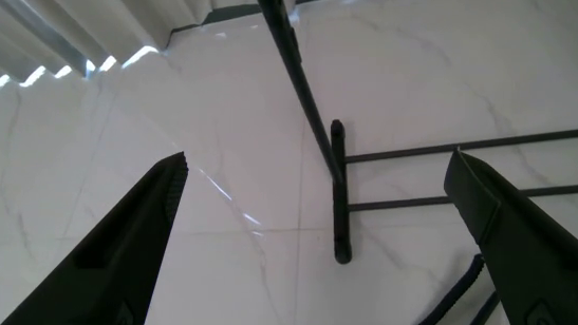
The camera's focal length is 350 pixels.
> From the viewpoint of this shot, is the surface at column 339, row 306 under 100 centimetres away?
yes
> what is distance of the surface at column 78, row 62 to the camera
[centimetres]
148.0 centimetres
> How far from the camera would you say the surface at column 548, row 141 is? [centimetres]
82.7 centimetres
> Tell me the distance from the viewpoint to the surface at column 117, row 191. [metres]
1.132 metres
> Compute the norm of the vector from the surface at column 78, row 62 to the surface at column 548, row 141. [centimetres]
171.4 centimetres
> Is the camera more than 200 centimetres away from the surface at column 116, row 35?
no
